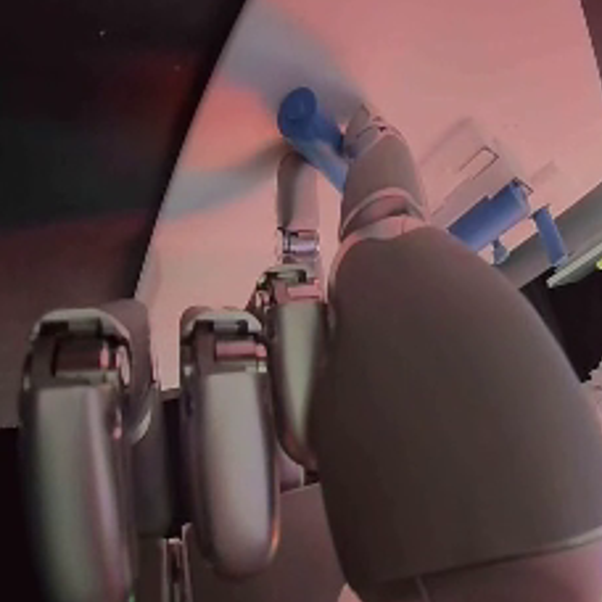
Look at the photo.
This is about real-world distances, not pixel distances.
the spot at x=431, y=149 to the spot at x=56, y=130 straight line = 0.15 m
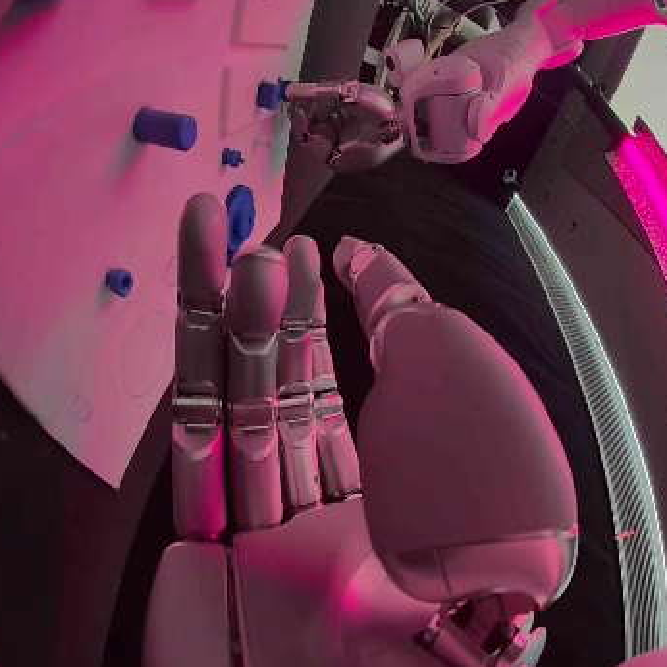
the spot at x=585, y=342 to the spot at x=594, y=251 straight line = 0.59 m
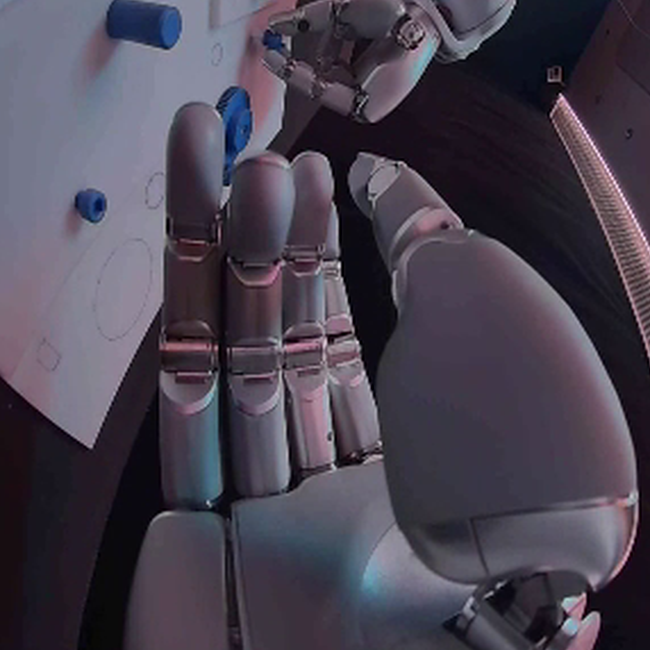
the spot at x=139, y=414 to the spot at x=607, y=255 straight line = 2.34 m
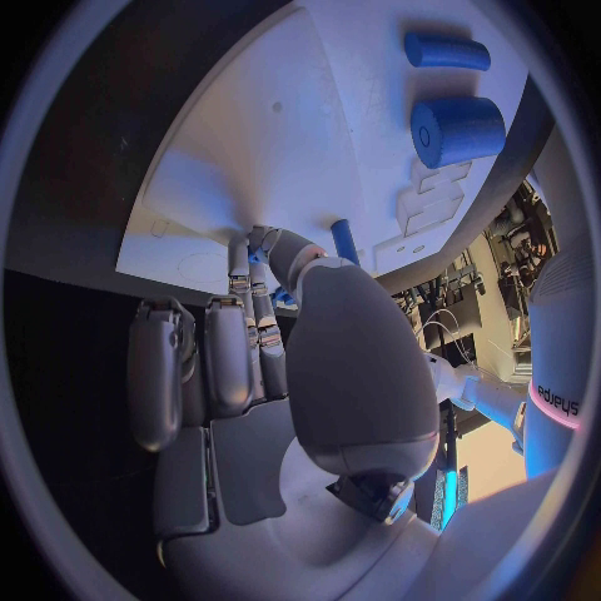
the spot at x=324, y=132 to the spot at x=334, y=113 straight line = 0.01 m
